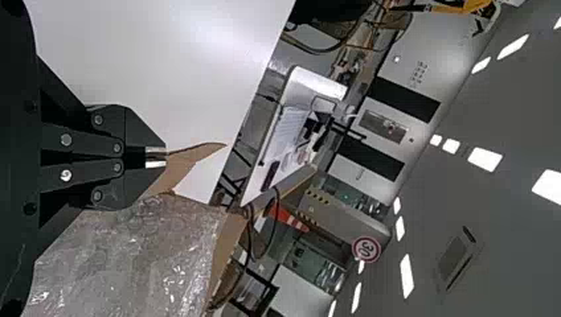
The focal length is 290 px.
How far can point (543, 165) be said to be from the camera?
9.977 ft

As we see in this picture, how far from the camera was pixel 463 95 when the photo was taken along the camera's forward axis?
8336 millimetres

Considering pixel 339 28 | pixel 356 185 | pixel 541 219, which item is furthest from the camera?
pixel 356 185

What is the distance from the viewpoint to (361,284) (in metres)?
8.081

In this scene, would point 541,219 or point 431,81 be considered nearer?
point 541,219

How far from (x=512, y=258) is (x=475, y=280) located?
1.777 ft

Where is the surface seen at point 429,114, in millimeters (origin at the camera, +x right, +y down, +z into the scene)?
(4991, -1456, 9578)

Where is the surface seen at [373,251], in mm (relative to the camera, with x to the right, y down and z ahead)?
(1545, 1573, 4748)

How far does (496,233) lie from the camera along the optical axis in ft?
10.431

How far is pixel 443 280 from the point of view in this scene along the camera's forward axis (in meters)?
3.684

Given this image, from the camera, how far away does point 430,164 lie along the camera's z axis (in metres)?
7.786

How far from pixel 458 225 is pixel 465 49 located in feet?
23.684

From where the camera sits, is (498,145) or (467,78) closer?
(498,145)

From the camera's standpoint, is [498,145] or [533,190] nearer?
[533,190]

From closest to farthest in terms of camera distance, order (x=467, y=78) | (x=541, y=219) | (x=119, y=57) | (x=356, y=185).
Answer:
1. (x=119, y=57)
2. (x=541, y=219)
3. (x=467, y=78)
4. (x=356, y=185)

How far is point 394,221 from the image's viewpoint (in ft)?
27.563

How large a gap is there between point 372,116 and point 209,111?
34.581 ft

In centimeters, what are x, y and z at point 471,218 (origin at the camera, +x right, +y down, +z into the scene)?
(265.1, 85.3, 394.5)

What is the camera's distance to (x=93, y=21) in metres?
0.226

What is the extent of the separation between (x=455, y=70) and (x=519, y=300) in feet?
28.326

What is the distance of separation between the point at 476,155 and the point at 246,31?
5641 millimetres

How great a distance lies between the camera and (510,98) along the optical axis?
489.9 cm

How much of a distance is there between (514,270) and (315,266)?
9.029 m
